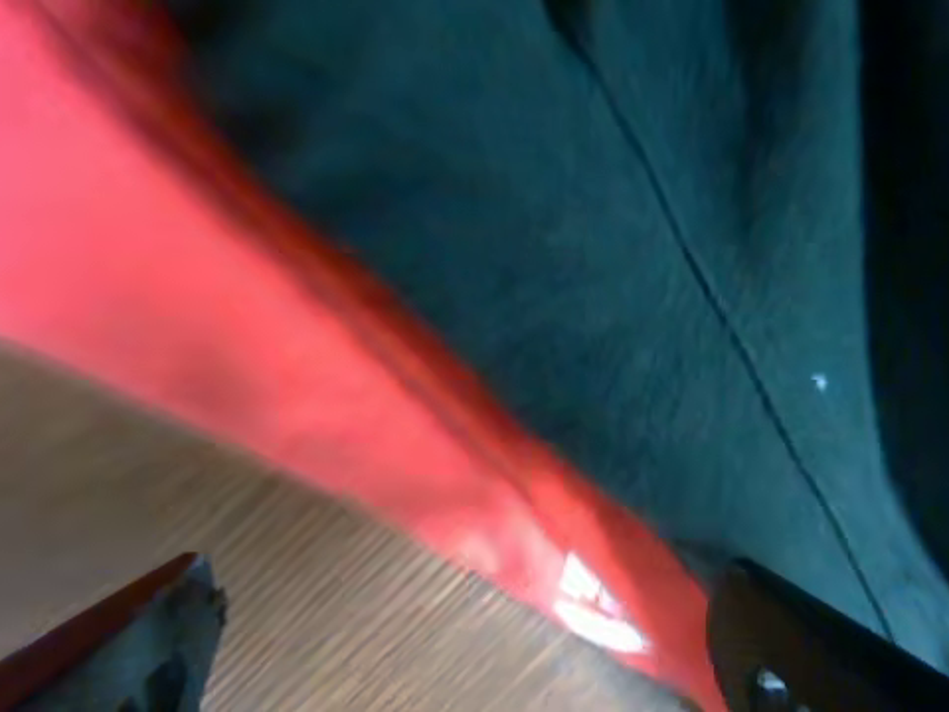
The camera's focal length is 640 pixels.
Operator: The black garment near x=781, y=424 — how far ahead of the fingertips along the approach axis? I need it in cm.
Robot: 5.5 cm
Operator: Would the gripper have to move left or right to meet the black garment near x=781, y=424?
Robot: Right
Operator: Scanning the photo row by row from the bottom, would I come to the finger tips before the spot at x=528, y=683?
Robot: No
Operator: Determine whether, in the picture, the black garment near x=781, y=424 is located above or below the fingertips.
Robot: Above
